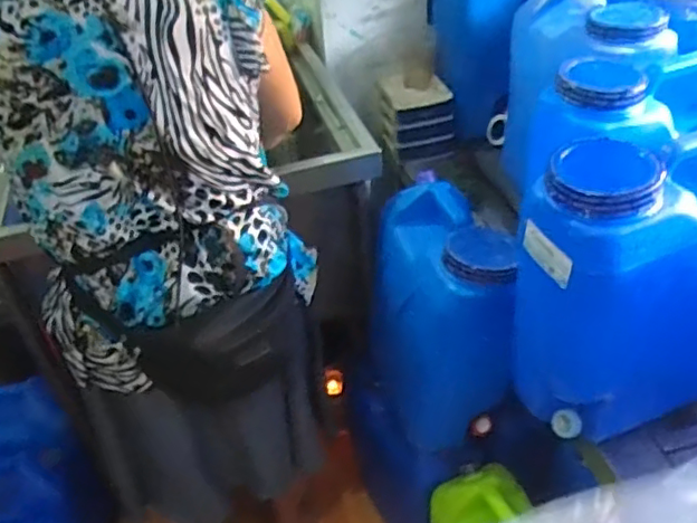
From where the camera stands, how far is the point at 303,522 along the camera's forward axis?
1466mm

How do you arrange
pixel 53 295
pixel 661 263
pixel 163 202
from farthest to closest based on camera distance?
pixel 53 295 → pixel 163 202 → pixel 661 263

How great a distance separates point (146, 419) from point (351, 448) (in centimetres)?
59.7

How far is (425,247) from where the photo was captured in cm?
106.6

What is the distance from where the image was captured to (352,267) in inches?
54.34

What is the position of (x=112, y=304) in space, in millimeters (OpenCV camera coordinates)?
(-328, 60, 904)

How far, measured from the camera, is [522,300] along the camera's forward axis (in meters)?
0.901

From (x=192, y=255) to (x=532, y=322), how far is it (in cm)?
46.5

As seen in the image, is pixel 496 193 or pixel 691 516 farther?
pixel 496 193

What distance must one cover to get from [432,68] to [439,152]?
18.9cm

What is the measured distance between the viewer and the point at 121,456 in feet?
3.736

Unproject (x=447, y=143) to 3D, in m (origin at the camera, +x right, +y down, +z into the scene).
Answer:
(0.229, -0.274, 1.542)

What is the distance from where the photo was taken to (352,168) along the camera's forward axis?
1156 mm

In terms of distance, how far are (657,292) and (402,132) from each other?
842 mm

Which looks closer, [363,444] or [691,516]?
[691,516]

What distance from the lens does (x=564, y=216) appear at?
2.423 feet

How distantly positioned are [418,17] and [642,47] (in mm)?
537

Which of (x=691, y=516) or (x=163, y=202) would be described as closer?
(x=691, y=516)

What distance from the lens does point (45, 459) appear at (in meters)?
1.342

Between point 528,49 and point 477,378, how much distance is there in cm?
60.0

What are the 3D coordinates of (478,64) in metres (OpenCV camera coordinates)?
(0.286, -0.434, 1.467)

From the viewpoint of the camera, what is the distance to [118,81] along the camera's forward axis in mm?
770

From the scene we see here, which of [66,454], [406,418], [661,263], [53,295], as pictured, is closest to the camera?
[661,263]
